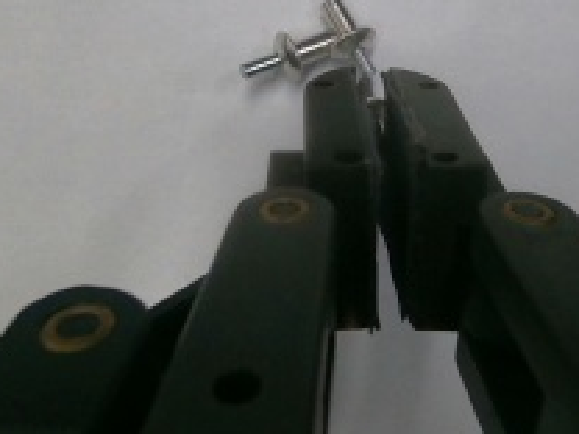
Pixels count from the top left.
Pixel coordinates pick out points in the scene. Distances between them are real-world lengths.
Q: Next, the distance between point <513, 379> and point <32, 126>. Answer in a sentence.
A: Measured point to point, point <513, 379> and point <32, 126> are 0.092 meters apart.
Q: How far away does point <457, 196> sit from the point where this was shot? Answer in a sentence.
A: Seen from the camera, point <457, 196> lies at a depth of 0.084 meters.
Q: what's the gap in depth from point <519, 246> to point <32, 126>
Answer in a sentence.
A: Taking point <519, 246> as the reference, point <32, 126> is farther away by 0.041 meters.
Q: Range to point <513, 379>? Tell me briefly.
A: Point <513, 379> is at a depth of 0.076 meters.
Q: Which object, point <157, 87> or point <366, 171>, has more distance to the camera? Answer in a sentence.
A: When point <157, 87> and point <366, 171> are compared by camera distance, the farther is point <157, 87>.
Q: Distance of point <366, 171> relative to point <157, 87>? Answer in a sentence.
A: The segment joining point <157, 87> and point <366, 171> has a length of 0.049 meters.
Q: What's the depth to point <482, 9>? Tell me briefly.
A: The range from the camera to point <482, 9> is 0.118 meters.
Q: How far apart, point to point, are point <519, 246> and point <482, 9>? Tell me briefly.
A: distance from point <519, 246> to point <482, 9> is roughly 0.066 meters
